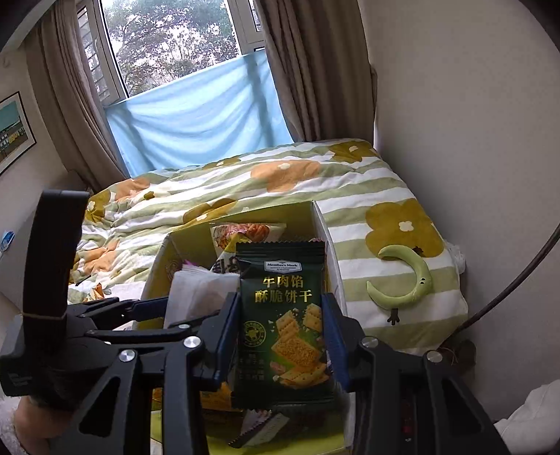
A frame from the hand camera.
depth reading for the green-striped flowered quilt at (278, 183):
0.926 m
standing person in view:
no
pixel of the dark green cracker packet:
(283, 323)
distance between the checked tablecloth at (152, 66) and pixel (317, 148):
can't see any checked tablecloth
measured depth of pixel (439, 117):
0.580 m
